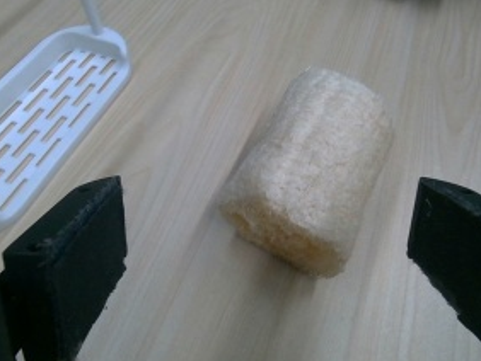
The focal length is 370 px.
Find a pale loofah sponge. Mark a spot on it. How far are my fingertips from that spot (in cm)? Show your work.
Where the fingertips would meet: at (267, 198), depth ~ 11.4 cm
Pale loofah sponge: at (297, 189), depth ~ 14.2 cm
Forward = object depth - fingertip depth = 14.2 - 11.4 = 2.8 cm
Right of the fingertips ~ 1.4 cm
Down from the fingertips ~ -0.1 cm
Distance = sqrt(forward**2 + right**2 + down**2) = sqrt(2.8**2 + 1.4**2 + (-0.1)**2) = 3.1 cm
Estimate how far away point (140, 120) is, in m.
0.238
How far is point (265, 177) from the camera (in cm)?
14.5
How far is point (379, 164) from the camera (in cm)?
16.6
